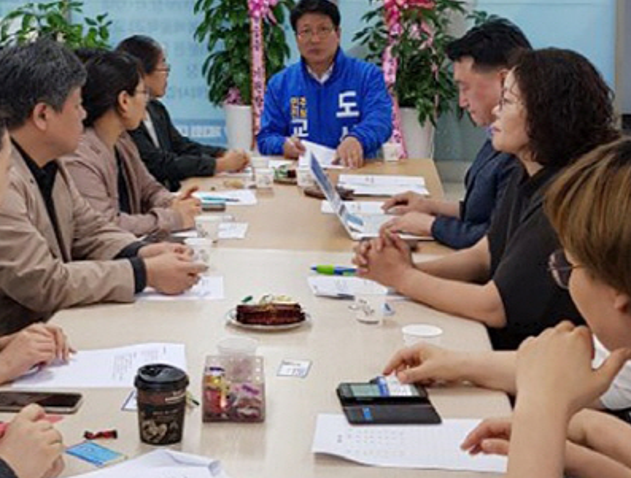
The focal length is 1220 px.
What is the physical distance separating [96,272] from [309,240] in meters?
1.01

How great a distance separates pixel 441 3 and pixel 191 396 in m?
6.50

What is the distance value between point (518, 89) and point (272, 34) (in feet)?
18.8

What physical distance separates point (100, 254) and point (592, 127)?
1.45 meters

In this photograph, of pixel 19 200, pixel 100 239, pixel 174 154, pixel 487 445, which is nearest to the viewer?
pixel 487 445

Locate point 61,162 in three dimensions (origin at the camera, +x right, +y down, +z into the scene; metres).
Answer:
(-0.73, -0.22, 3.46)

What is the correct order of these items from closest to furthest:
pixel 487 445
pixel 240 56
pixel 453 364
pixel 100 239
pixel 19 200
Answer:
pixel 487 445 < pixel 453 364 < pixel 19 200 < pixel 100 239 < pixel 240 56

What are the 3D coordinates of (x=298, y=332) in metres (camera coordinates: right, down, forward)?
(-0.04, 0.21, 2.68)

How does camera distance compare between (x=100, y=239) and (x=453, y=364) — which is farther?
(x=100, y=239)

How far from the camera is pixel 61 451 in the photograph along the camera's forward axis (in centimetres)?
177

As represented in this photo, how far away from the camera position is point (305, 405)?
7.10ft

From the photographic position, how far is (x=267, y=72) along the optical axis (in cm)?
843

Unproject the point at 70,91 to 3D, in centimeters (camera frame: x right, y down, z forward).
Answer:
(-64, -39, 315)

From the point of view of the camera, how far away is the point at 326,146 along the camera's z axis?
593 centimetres

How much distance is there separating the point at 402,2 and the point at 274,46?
94 centimetres

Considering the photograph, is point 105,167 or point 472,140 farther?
point 472,140

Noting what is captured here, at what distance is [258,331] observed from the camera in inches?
105

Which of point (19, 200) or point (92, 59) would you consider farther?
point (92, 59)

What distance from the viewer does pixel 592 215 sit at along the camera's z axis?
1.30 meters

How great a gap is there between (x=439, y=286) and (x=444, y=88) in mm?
5583

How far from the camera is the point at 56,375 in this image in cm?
232

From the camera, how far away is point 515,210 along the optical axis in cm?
309

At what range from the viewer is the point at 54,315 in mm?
2839
